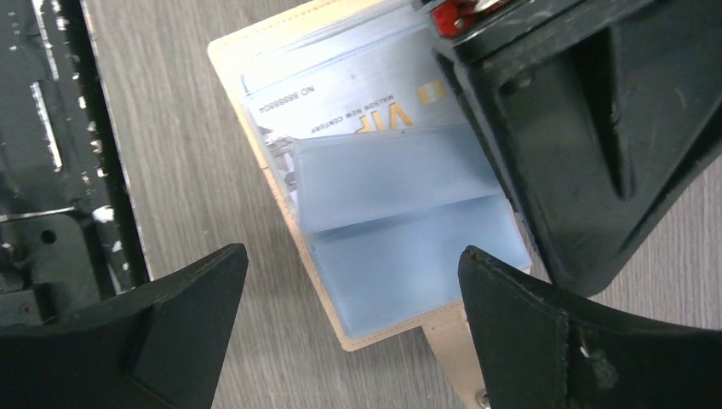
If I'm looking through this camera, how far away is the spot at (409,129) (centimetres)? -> 16.3 cm
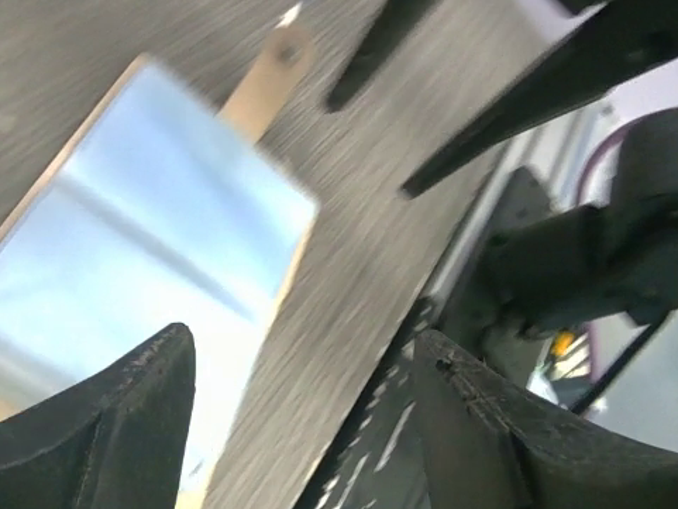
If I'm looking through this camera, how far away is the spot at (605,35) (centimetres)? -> 15.1 cm
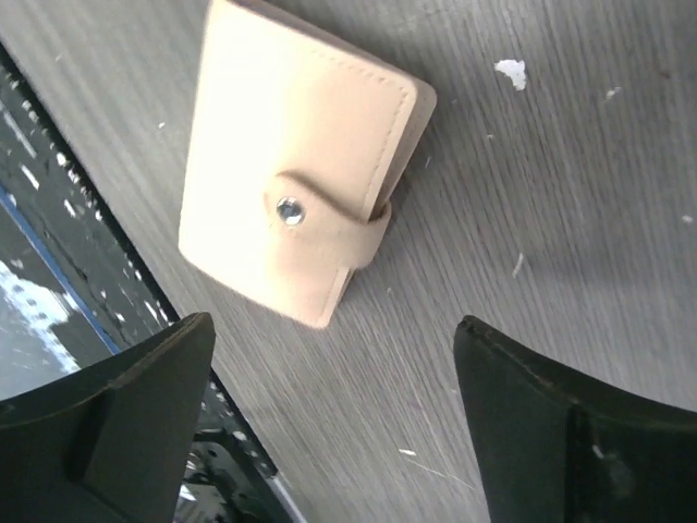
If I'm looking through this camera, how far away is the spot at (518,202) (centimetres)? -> 15.6 cm
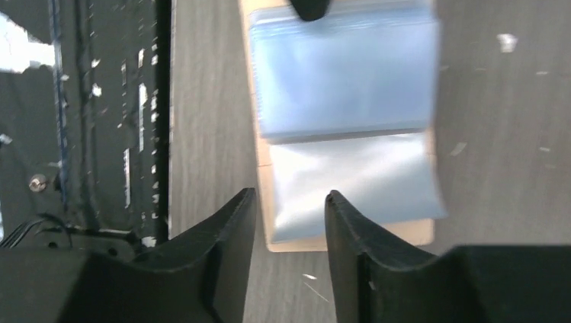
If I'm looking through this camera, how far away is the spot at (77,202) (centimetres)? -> 21.8 cm
